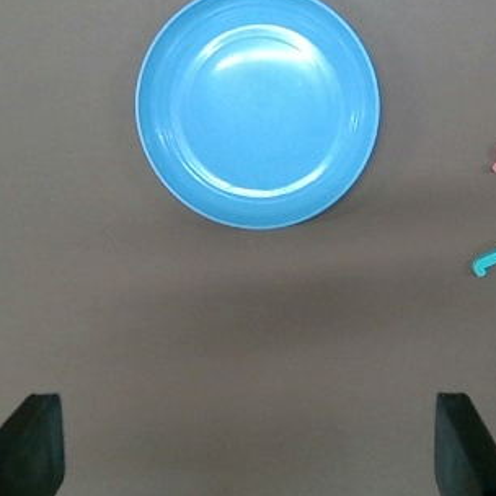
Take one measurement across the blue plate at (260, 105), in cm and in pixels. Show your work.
Actual span ≈ 20.0 cm
Edges: (134, 106), (380, 106)
Span in the image = 380 - 134 = 246 px
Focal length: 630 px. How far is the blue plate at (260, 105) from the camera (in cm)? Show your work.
Depth = focal length · actual span / span in the image = 630 · 20.0 / 246 = 51.2 cm
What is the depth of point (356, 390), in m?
0.57
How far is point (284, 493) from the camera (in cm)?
58.7
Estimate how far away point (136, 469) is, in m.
0.59
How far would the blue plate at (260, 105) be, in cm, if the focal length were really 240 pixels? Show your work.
Depth = focal length · actual span / span in the image = 240 · 20.0 / 246 = 19.5 cm
